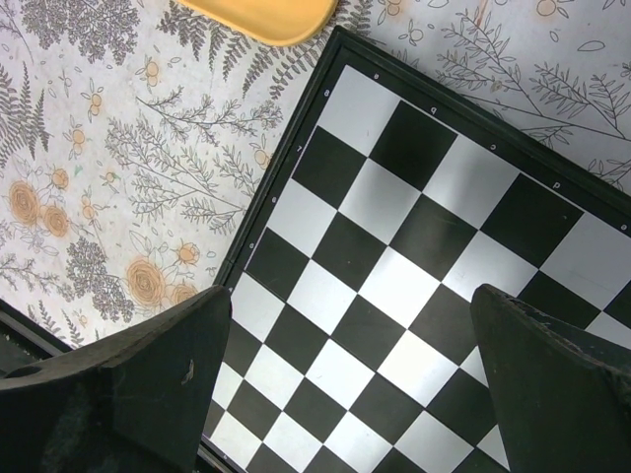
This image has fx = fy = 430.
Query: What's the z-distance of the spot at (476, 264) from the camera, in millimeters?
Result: 218 mm
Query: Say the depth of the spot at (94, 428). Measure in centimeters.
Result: 7.4 cm
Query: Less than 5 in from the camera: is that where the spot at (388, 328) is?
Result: no
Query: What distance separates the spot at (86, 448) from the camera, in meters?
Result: 0.072 m
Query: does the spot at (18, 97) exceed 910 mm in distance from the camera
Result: no
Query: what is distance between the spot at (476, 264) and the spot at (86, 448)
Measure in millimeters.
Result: 192 mm
